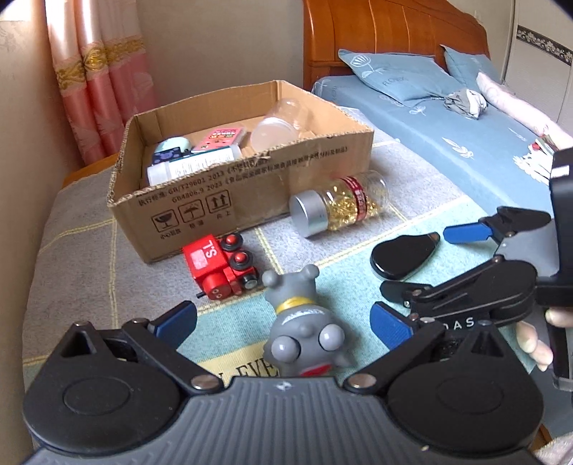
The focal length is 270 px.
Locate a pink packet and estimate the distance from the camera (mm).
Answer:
[222, 139], 333 mm

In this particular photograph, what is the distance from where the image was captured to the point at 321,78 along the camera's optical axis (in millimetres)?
1043

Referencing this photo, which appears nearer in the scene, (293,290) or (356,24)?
(293,290)

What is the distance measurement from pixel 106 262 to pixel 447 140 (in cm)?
86.2

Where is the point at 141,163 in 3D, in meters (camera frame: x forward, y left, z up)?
(0.329, 0.202, 0.109)

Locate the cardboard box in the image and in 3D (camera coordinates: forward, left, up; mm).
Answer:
(201, 200), at (211, 68, 33)

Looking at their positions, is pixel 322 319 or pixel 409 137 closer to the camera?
pixel 322 319

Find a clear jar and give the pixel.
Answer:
[279,123]

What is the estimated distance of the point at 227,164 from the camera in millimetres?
200

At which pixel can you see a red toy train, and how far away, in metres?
[222,266], 0.200 metres

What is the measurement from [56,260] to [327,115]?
37.7cm

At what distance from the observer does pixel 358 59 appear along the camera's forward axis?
96.2 cm

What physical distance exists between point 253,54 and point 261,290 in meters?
1.241

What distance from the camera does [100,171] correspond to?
1.170ft

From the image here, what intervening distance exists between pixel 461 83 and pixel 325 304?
5.622 feet

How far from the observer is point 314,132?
1.160 ft

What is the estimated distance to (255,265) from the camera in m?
0.234

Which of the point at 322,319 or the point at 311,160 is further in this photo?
the point at 311,160

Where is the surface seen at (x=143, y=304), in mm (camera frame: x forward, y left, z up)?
(206, 123, -56)

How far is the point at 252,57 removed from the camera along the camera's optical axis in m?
1.046

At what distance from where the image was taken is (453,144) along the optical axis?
0.642m
